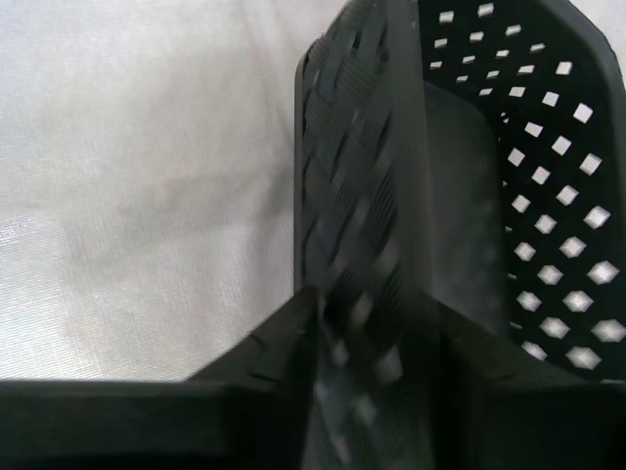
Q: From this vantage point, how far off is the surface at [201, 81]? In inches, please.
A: roughly 6.4 in
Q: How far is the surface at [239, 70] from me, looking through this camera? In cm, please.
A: roughly 16.7 cm
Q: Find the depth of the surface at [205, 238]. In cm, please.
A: roughly 15.8 cm
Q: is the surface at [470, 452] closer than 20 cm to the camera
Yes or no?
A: yes
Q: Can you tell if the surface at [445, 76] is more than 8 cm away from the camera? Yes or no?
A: yes
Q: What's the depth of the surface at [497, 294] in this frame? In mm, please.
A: roughly 182 mm
